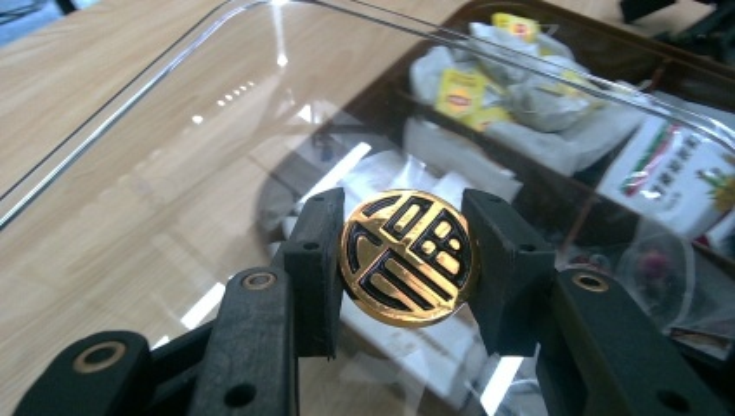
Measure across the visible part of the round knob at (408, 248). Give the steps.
True size: about 3.6 cm
Endpoints: (408, 189), (408, 326)
Apparent size = 326 - 189 = 137 px
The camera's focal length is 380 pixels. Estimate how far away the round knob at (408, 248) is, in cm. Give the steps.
Distance from the camera = focal length * true size / apparent size = 380 * 3.6 / 137 = 10.0 cm
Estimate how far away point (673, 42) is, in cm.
26.7
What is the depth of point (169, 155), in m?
0.265
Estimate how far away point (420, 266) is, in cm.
9.2
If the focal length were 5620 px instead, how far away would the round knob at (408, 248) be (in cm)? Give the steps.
Distance from the camera = focal length * true size / apparent size = 5620 * 3.6 / 137 = 147.7 cm
